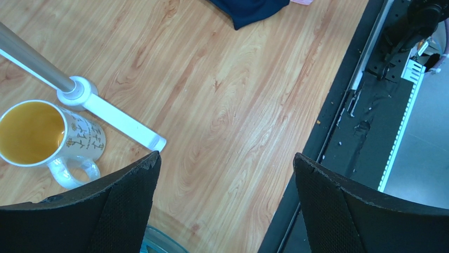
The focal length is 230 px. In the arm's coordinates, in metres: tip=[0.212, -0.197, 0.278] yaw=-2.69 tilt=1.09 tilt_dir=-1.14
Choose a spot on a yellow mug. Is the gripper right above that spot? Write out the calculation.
Yellow mug: at (47, 137)
Where the gripper would land: (221, 170)
Error right in the picture ≈ -0.275 m
Error up in the picture ≈ 0.045 m
Picture right, in the arm's axes = (cos(yaw), sin(yaw)) = (cos(-2.69), sin(-2.69)) = (-0.900, -0.436)
Picture up, in the arm's axes = (-sin(yaw), cos(yaw)) = (0.436, -0.900)
Move = error right · picture right + error up · picture up = -0.275 · (-0.900, -0.436) + 0.045 · (0.436, -0.900) = (0.267, 0.079) m
Target = tip + move = (0.212, -0.197) + (0.267, 0.079) = (0.479, -0.118) m
Length of the move = √(0.267² + 0.079²) = 0.278 m
Lined up (within 0.02 m)? 0.278 ≥ 0.02, so no
